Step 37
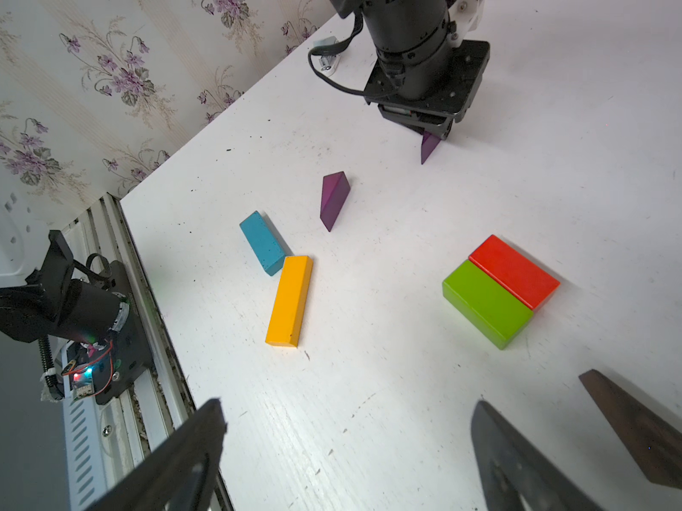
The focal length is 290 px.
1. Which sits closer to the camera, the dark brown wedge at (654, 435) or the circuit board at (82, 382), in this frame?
the dark brown wedge
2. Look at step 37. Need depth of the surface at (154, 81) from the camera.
approx. 20.3 inches
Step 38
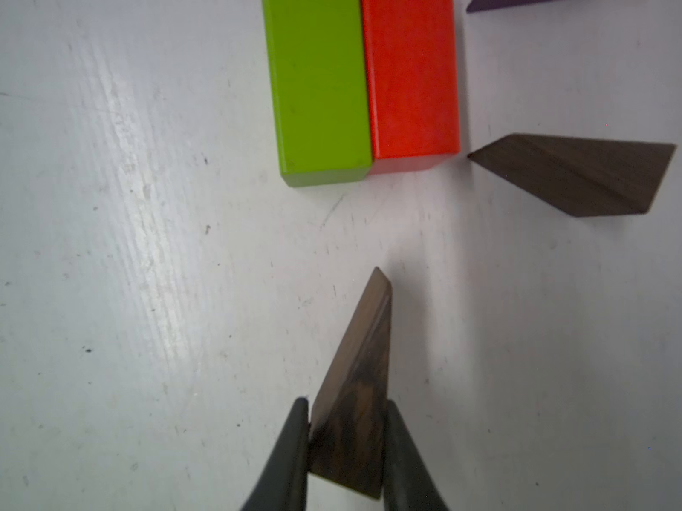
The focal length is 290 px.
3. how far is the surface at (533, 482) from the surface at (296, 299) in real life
approx. 5.8 inches
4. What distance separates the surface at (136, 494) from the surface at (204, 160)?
approx. 5.4 inches
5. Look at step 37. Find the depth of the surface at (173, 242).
approx. 16.7 inches
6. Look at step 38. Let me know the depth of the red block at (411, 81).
approx. 3.7 inches
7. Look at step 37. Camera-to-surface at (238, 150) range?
approx. 19.1 inches
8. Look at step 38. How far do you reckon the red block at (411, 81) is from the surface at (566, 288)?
approx. 4.6 inches
